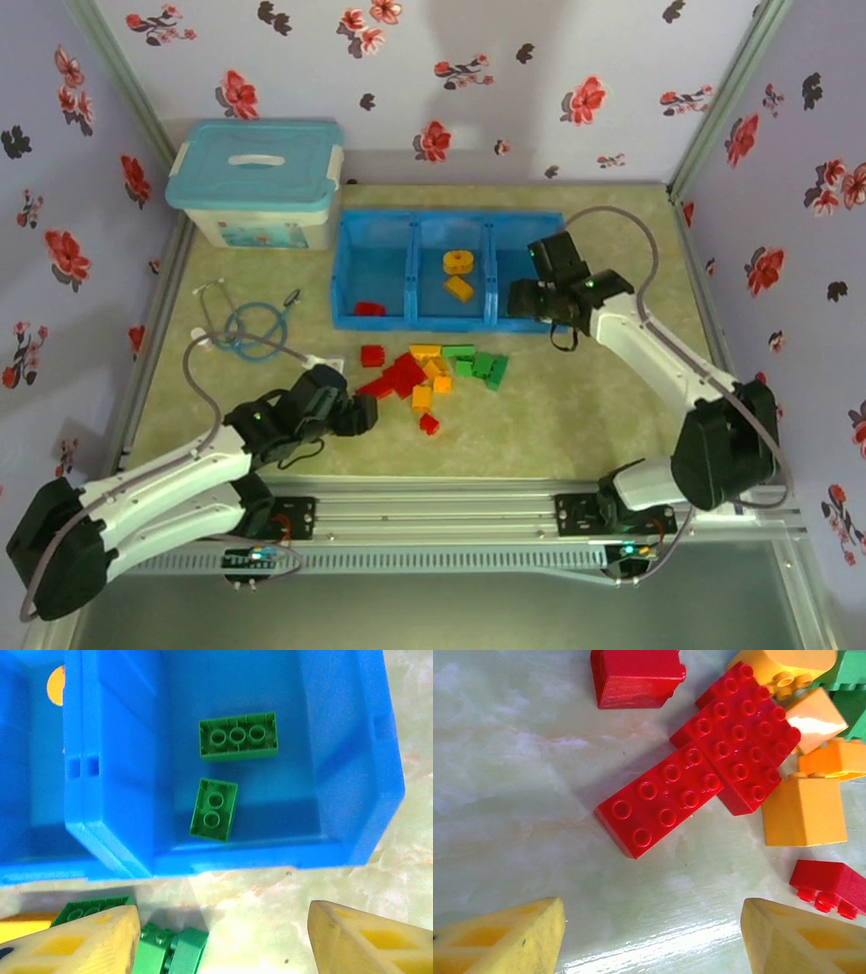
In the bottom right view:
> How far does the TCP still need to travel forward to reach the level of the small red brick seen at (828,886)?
The small red brick seen at (828,886): 4.5 cm.
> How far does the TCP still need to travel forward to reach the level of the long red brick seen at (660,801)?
The long red brick seen at (660,801): 4.9 cm.
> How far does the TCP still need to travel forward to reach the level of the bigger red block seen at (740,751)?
The bigger red block seen at (740,751): 8.1 cm.
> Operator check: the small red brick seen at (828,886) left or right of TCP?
The small red brick seen at (828,886)? right.
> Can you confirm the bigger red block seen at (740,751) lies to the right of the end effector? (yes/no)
yes
